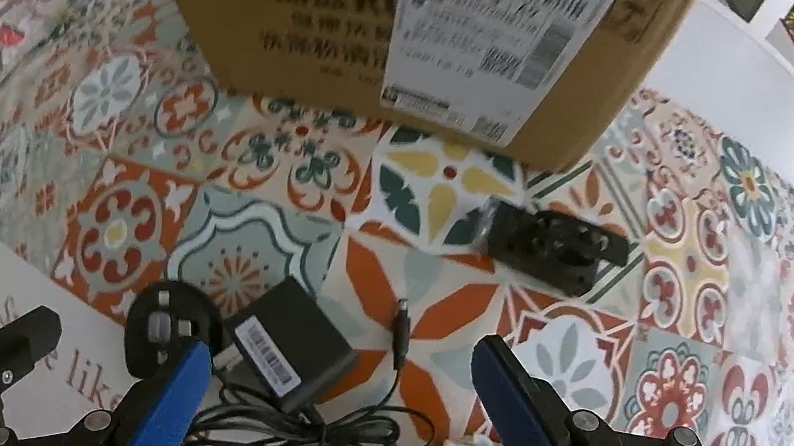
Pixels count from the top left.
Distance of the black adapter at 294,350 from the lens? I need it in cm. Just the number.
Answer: 16
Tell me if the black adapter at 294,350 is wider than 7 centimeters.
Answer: No.
